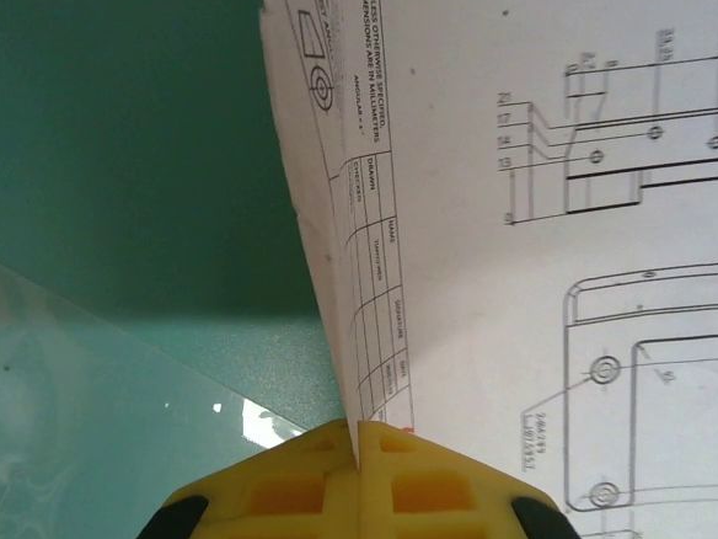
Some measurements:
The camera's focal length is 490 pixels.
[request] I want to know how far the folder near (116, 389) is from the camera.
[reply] 0.123 m
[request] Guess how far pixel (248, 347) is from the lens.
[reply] 0.124 m
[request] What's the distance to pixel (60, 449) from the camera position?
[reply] 0.126 m
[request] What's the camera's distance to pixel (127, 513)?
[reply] 0.133 m
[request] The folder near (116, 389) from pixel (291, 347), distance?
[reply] 0.047 m
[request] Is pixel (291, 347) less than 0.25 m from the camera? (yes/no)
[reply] yes
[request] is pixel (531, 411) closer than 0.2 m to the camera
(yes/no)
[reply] yes
